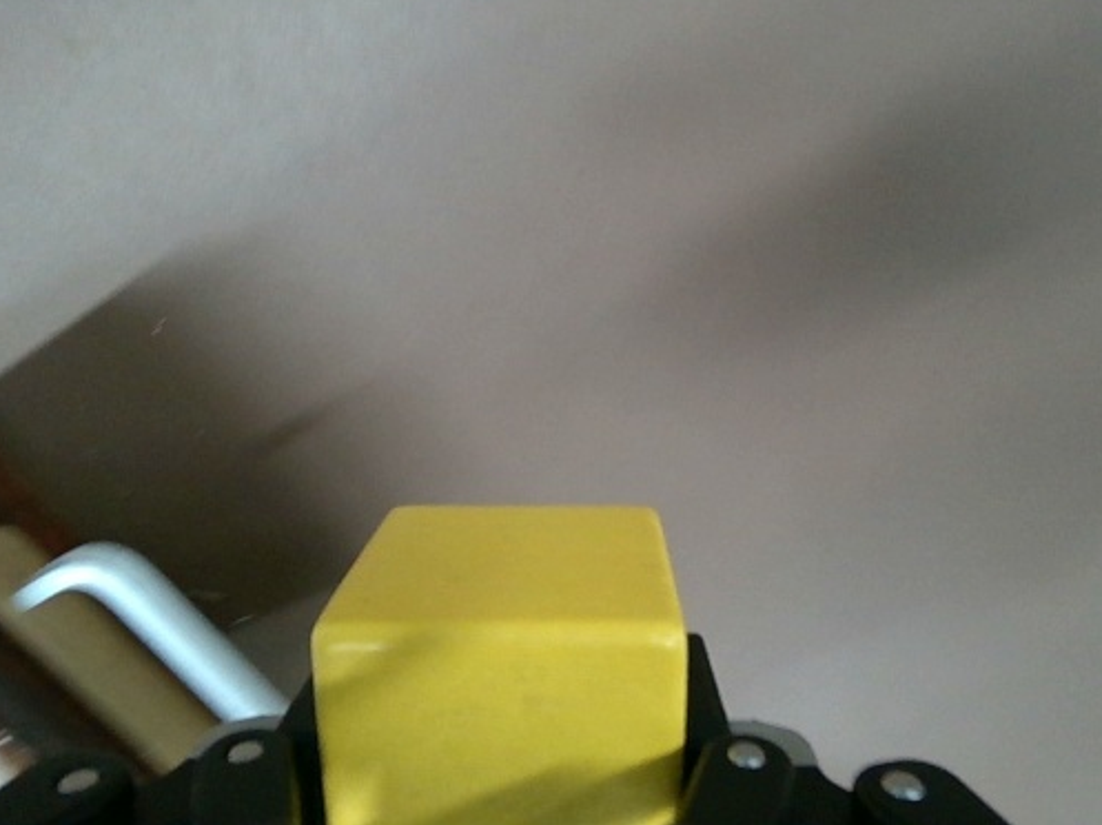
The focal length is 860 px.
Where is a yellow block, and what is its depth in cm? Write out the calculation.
Position in the image: (500, 644)
Edges: (318, 703), (684, 703)
Span in pixels = 684 − 318 = 366 px
Physical span ≈ 5.3 cm
Depth = focal length × physical span / span in pixels = 860 × 5.3 / 366 = 12.5 cm
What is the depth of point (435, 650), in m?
0.123
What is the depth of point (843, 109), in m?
0.347
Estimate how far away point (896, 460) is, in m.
0.411
